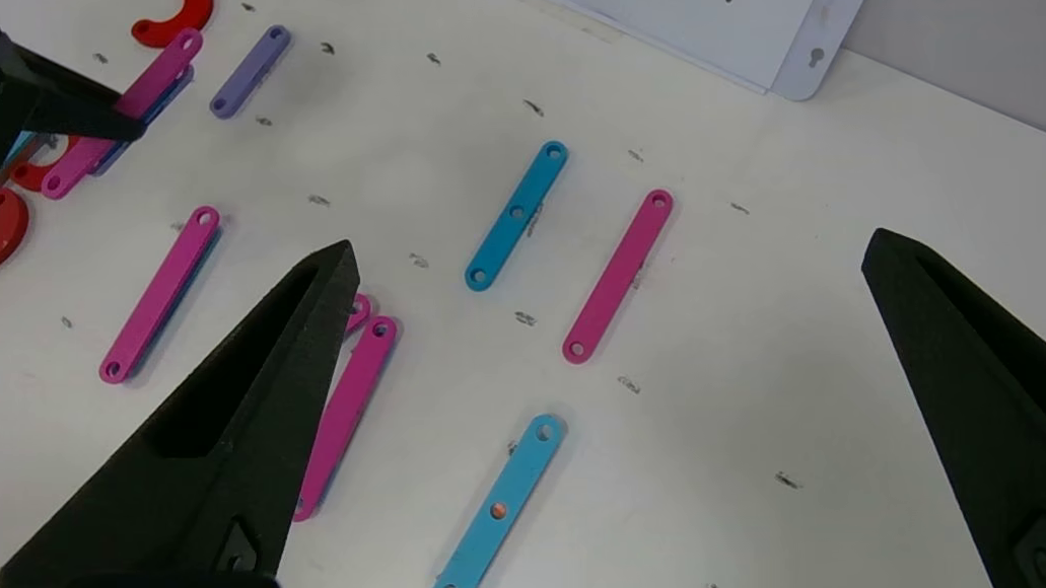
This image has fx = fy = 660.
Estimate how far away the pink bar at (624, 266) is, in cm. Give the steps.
Physical size ≈ 13.0 cm
Endpoints: (570, 361), (667, 191)
Size in pixels = sqrt((667 - 570)^2 + (361 - 191)^2) = 196 px
Depth = focal length * physical size / size in pixels = 660 * 13.0 / 196 = 43.8 cm
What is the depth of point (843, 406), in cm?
38.6
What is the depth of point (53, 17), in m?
0.54
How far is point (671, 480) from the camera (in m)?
0.38
